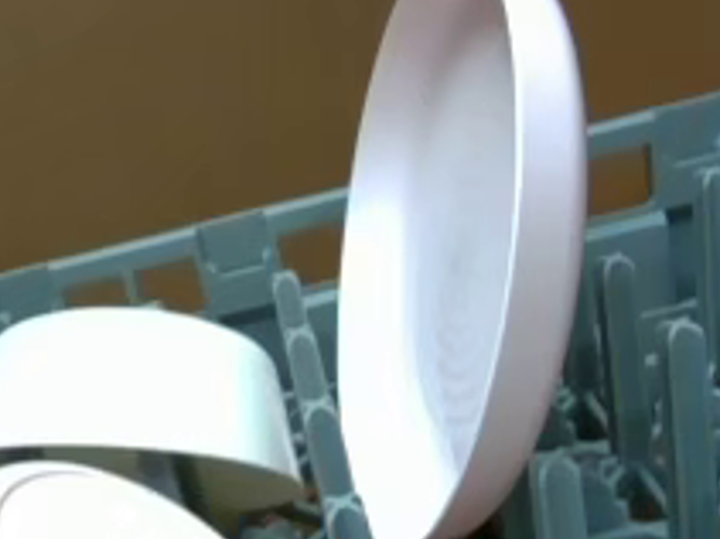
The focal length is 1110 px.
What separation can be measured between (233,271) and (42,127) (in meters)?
0.164

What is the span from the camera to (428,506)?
1.124ft

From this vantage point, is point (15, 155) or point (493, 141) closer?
point (493, 141)

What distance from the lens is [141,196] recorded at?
60.1 cm

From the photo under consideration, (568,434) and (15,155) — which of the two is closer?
(568,434)

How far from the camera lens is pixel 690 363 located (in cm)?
34.0

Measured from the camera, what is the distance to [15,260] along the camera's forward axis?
1.953 feet

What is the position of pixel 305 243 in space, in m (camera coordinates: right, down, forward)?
(-0.026, -0.011, 0.506)

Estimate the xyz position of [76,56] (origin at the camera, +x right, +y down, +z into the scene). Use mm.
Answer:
(-145, -111, 568)

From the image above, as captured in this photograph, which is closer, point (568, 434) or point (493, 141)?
point (493, 141)

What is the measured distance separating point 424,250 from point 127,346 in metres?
0.121

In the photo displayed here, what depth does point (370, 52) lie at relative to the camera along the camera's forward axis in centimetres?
60.7

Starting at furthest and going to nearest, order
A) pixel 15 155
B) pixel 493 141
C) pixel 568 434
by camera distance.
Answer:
1. pixel 15 155
2. pixel 568 434
3. pixel 493 141

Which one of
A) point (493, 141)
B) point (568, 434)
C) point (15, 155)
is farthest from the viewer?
point (15, 155)

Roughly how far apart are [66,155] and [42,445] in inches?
12.07

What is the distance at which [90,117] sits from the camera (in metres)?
0.580

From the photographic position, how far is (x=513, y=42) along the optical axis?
0.283 meters

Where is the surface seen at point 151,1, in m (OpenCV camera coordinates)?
(-0.106, -0.136, 0.570)

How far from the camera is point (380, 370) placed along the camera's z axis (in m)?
0.411

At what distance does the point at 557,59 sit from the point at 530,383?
7.5 cm

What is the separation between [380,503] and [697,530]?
3.72 inches

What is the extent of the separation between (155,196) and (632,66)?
0.854ft

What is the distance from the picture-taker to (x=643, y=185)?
511 mm
